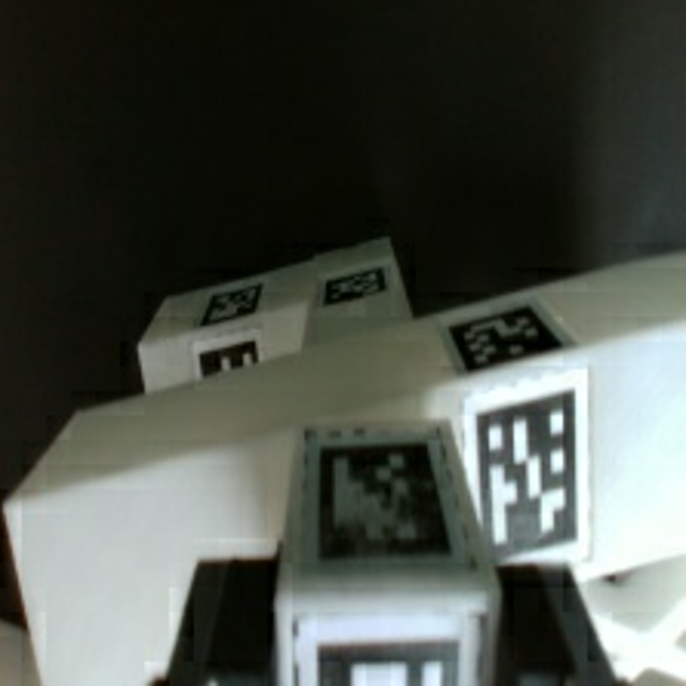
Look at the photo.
From the lens, the spot at pixel column 66, row 35 is about 178 mm away.
The spot at pixel column 392, row 339 and the spot at pixel column 355, row 389 are 18 mm apart.
Taking depth into account, the spot at pixel column 66, row 35 and the spot at pixel column 650, row 333 are 192 mm apart.
The segment joining the spot at pixel column 226, row 515 and the spot at pixel column 179, row 536 has a length of 10 mm.
In this image, the depth of the spot at pixel column 226, row 515 is roughly 99 mm.
The picture puts the spot at pixel column 392, row 339 at a depth of 117 mm.
